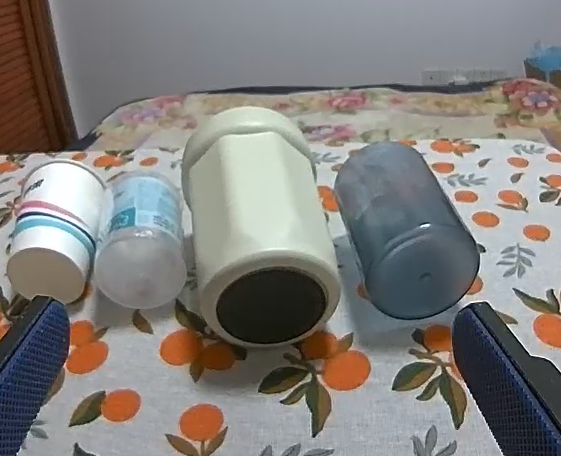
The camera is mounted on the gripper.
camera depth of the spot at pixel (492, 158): 41 cm.
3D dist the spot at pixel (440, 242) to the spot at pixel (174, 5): 216 cm.
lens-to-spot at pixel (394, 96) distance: 137 cm.
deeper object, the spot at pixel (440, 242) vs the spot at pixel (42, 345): The spot at pixel (440, 242).
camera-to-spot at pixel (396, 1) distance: 195 cm.
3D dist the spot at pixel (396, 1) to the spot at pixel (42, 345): 219 cm.
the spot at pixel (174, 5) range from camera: 204 cm.
